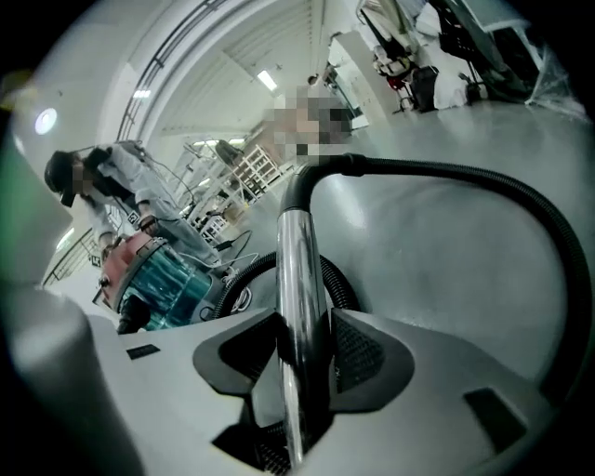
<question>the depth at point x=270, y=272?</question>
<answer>I'd say 47.8 centimeters.</answer>
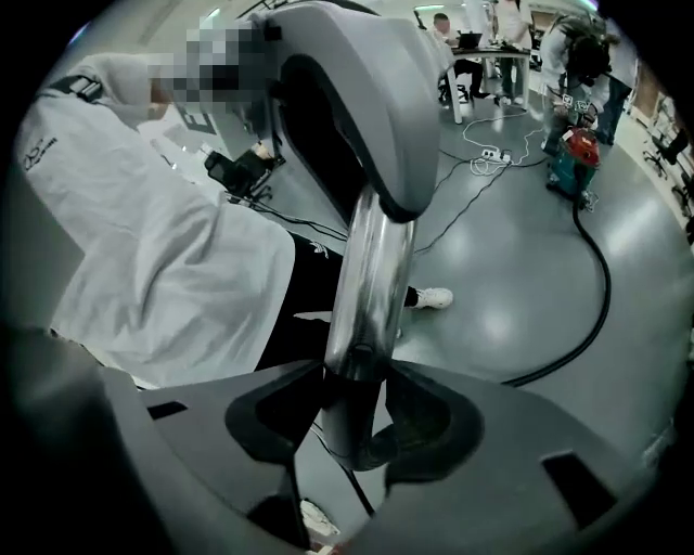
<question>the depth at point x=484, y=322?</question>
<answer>I'd say 73.5 centimeters.</answer>
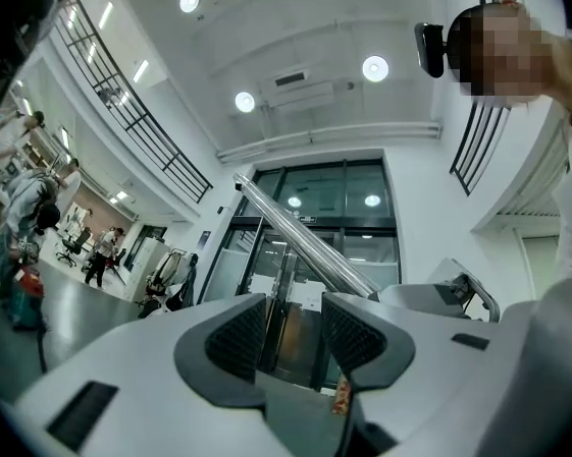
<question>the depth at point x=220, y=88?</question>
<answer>I'd say 353.2 centimeters.</answer>
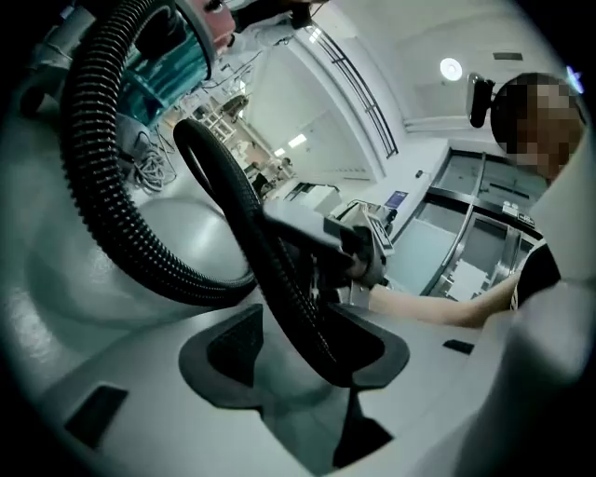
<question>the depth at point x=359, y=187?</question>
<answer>I'd say 337.9 centimeters.</answer>
